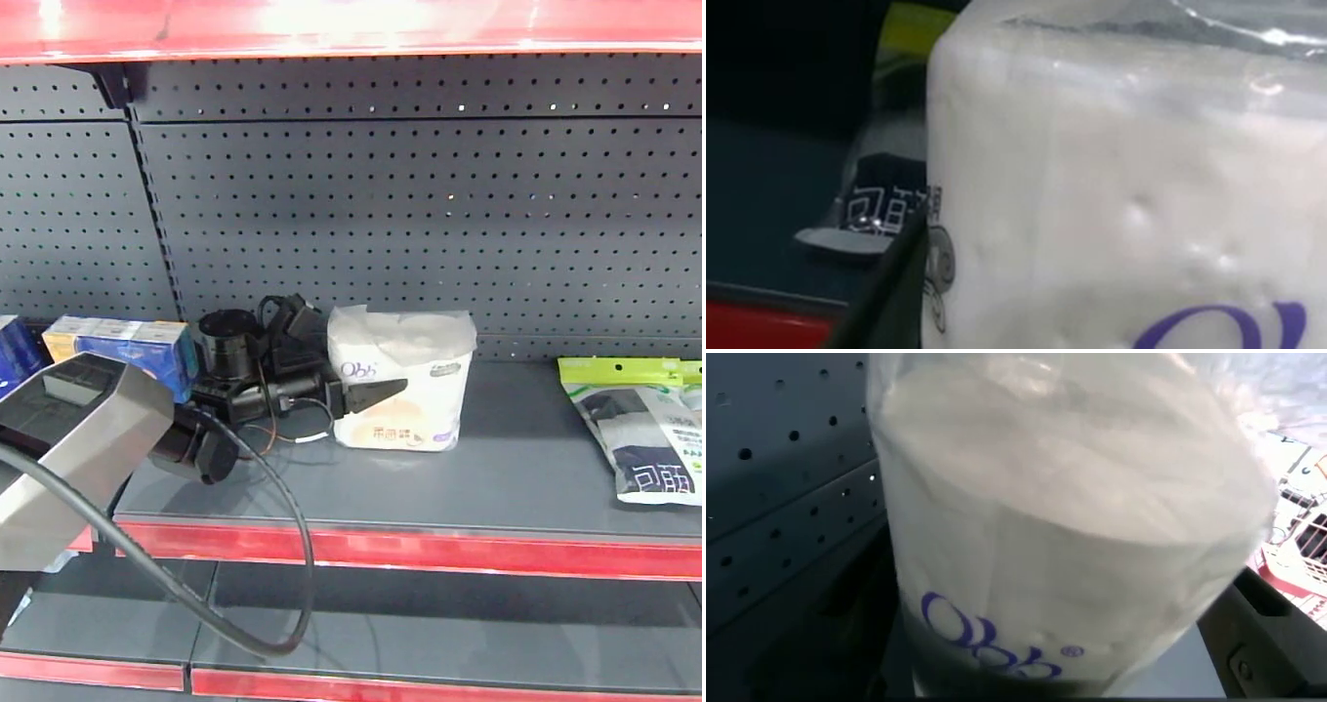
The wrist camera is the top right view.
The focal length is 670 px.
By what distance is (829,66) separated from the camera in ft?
1.681

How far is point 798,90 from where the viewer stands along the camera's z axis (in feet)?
1.611

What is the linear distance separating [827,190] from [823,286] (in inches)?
2.83

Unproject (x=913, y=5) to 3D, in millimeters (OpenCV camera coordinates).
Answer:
(-77, -127, 527)

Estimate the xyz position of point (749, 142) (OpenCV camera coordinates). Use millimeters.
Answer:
(-171, -19, 452)

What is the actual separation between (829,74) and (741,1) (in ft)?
0.328

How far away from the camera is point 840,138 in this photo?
1.532 ft

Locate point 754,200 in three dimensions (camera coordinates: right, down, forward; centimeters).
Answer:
(-15.8, 1.8, 42.1)

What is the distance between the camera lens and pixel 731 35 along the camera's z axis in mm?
515

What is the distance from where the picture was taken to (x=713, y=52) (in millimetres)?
500

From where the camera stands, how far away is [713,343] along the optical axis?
37.7 centimetres

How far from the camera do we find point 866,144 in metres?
0.429

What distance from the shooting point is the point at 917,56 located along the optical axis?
1.619 feet

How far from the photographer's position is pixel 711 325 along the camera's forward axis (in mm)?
375
